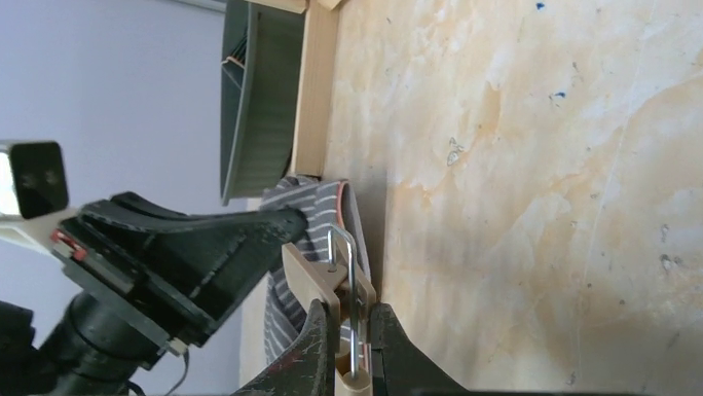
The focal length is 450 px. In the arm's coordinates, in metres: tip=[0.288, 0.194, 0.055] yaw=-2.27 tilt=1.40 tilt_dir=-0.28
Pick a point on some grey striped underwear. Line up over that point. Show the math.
Grey striped underwear: at (312, 195)
Where the gripper would land: (478, 316)
Gap right in the image ≈ -0.111 m
Gap up in the image ≈ 0.082 m
Image right, in the arm's axes = (cos(yaw), sin(yaw)) = (cos(-2.27), sin(-2.27)) = (-0.644, -0.765)
Image up, in the arm's axes = (-sin(yaw), cos(yaw)) = (0.765, -0.644)
Move = gap right × image right + gap up × image up = -0.111 × (-0.644, -0.765) + 0.082 × (0.765, -0.644) = (0.134, 0.032) m
New position = tip + move = (0.288, 0.194) + (0.134, 0.032) = (0.422, 0.226) m
Distance to move = √(0.134² + 0.032²) = 0.138 m
Lined up before the move (within 0.02 m)? 0.138 ≥ 0.02, so no
